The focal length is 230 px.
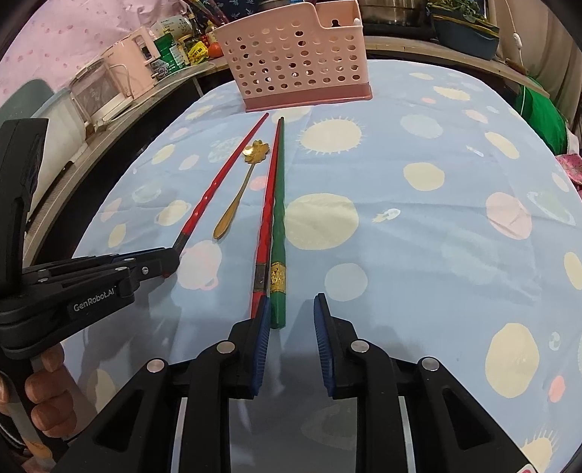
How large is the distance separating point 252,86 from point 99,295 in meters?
0.30

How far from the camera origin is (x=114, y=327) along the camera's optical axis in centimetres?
14.9

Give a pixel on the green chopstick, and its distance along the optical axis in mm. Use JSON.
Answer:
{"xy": [279, 218], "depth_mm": 167}

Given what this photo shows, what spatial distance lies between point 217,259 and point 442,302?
5.88 inches

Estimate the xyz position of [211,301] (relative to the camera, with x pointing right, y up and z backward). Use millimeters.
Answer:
(-52, -43, -143)

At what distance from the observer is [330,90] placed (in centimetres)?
25.7

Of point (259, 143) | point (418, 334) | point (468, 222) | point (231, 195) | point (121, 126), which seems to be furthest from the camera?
point (121, 126)

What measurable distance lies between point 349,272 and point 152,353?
0.480 ft

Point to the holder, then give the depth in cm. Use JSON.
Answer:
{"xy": [295, 56], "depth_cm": 22.3}

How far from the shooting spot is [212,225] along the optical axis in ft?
0.60

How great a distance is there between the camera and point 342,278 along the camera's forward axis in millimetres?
131

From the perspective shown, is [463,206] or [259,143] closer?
[463,206]

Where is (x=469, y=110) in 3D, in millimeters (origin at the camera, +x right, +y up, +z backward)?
(235, 172, -207)

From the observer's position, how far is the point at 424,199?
147 millimetres

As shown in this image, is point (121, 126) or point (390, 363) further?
point (121, 126)

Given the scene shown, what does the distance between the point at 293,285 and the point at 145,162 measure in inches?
13.11

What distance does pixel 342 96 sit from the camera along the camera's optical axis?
10.25 inches

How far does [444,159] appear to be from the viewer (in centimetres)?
16.4

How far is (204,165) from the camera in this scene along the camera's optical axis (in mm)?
247
